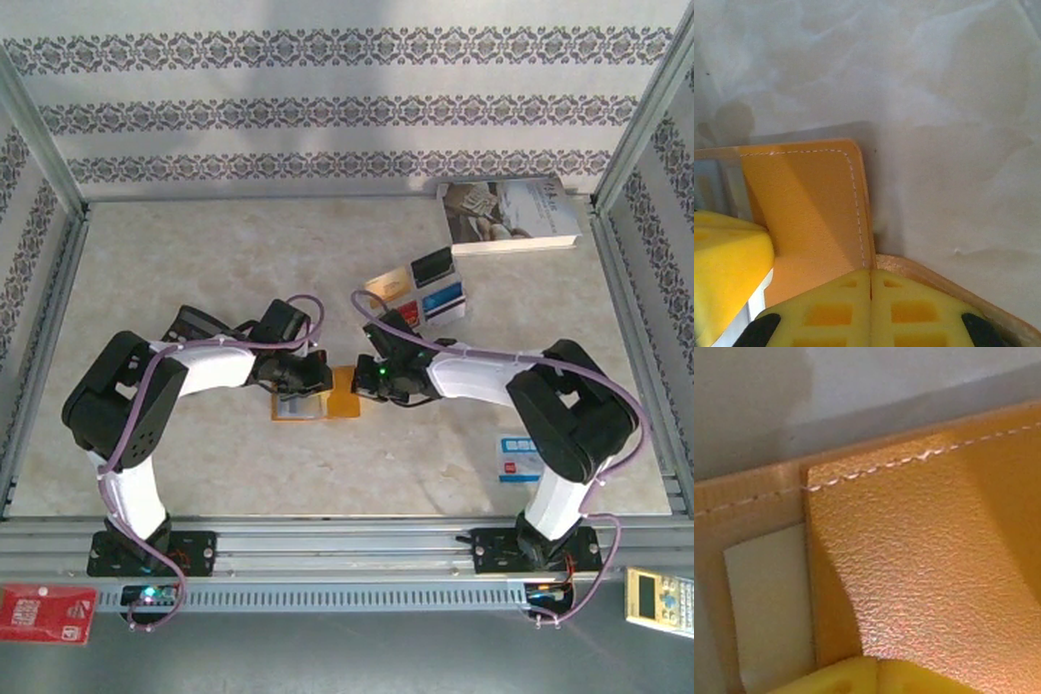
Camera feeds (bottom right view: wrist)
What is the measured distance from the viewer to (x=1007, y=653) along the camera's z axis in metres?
0.112

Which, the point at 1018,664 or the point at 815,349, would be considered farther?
the point at 1018,664

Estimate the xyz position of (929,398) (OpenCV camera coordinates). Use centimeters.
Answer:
(1.0, -1.9, 8.8)

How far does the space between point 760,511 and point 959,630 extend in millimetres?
46

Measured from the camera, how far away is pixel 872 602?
89mm

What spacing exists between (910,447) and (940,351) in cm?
1.6

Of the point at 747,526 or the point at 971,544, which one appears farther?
the point at 971,544

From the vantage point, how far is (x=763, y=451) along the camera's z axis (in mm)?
75

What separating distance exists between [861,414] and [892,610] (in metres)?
0.031

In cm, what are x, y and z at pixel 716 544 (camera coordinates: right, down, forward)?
(-1.9, 0.3, 7.2)

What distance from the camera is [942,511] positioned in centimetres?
9.0

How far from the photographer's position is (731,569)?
7.4cm

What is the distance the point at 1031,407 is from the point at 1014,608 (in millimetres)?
38

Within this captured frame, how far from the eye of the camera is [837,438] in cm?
8.1

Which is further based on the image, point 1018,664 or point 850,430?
point 1018,664

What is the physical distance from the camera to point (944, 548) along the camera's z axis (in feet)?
0.305

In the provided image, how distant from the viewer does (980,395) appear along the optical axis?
94 mm

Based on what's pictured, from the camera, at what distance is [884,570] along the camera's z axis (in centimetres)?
8.8

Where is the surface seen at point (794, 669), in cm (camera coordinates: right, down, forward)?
(-1.1, 2.2, 8.6)

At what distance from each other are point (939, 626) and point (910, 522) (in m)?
0.022
